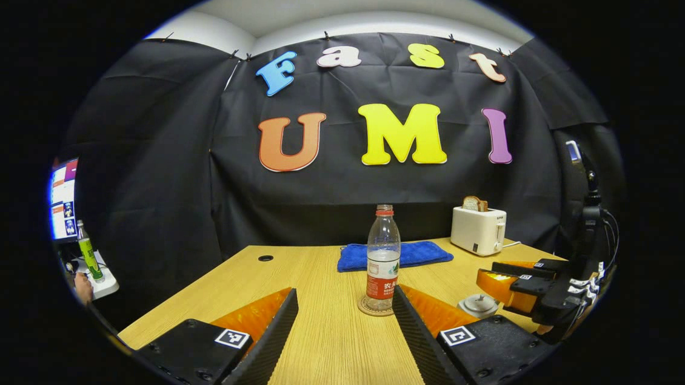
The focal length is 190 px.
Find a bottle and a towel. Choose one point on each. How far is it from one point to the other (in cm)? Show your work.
Bottle: at (385, 235), depth ≈ 29.6 cm
Towel: at (419, 253), depth ≈ 52.5 cm
Offset in the image plane ≈ 18.1 cm
Depth offset = 52.5 - 29.6 = 22.9 cm
Distance = sqrt(offset in the image plane^2 + depth offset^2) = sqrt(18.1^2 + 22.9^2) = 29.2 cm
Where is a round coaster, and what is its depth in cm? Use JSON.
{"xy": [365, 309], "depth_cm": 30.8}
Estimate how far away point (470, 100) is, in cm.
61.0
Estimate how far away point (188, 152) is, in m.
0.537
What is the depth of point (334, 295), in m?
0.362
